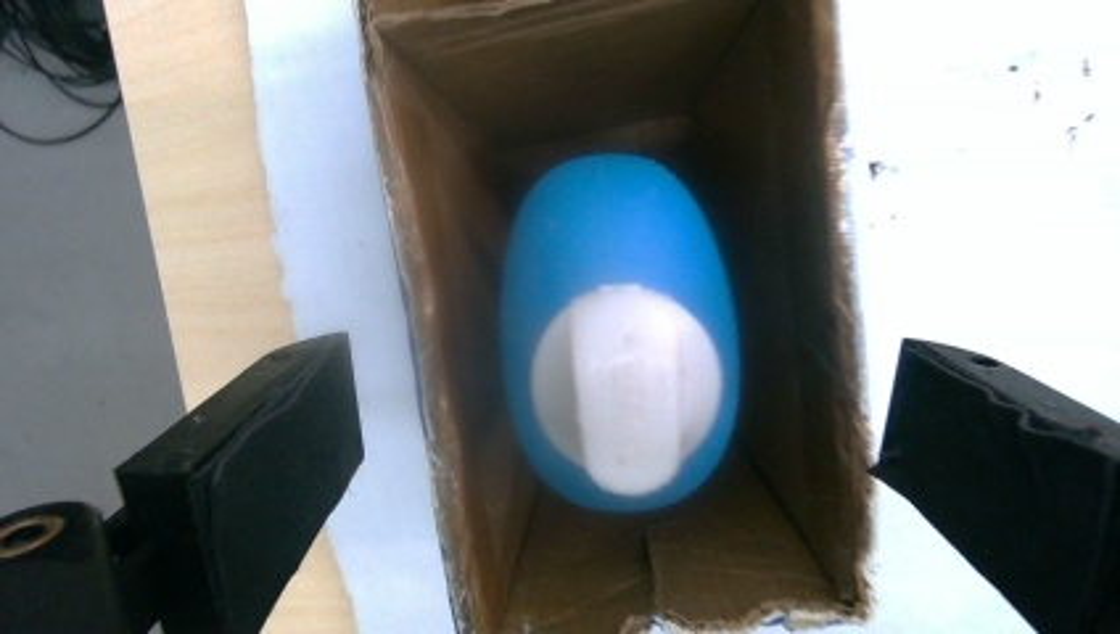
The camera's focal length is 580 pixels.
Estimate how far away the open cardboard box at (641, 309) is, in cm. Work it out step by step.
Physical size ≈ 9.8 cm
Edges: (411, 328), (850, 293)
Size in the image = √((850 - 411)² + (328 - 293)²) = 440 px
Depth = focal length × physical size / size in the image = 580 × 9.8 / 440 = 12.9 cm
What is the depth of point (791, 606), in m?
0.13
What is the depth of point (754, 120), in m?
0.16
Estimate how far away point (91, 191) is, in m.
1.01
